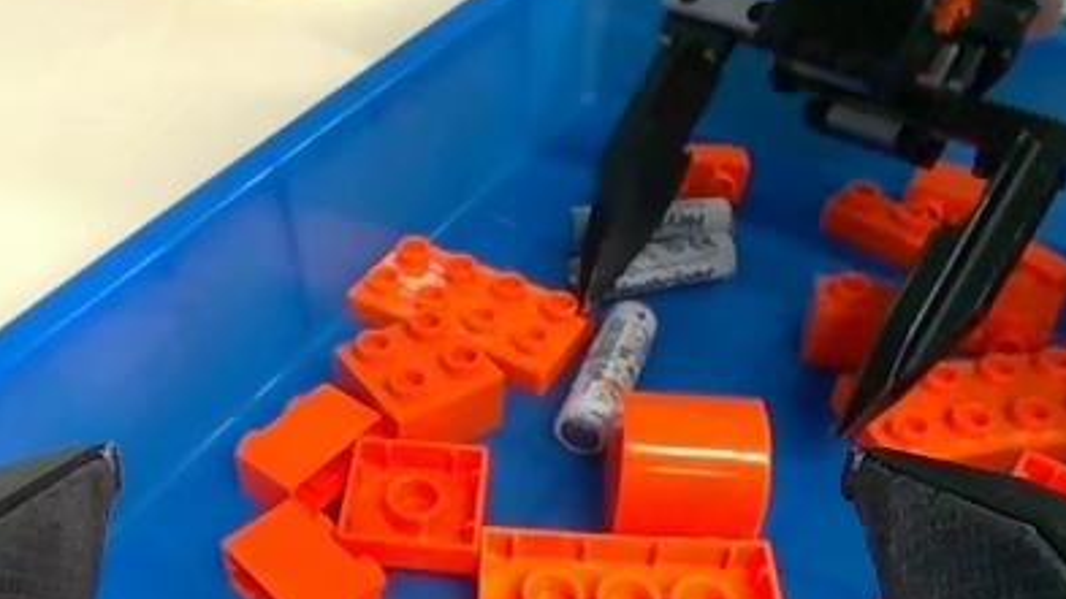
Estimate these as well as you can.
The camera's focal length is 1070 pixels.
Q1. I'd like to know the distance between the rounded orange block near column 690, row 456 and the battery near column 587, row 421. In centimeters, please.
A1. 3.7 centimeters

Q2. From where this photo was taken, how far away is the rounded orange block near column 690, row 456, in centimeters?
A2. 21.8 centimeters

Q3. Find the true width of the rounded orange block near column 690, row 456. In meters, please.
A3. 0.031 meters

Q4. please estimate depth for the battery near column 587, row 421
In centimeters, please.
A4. 25.1 centimeters

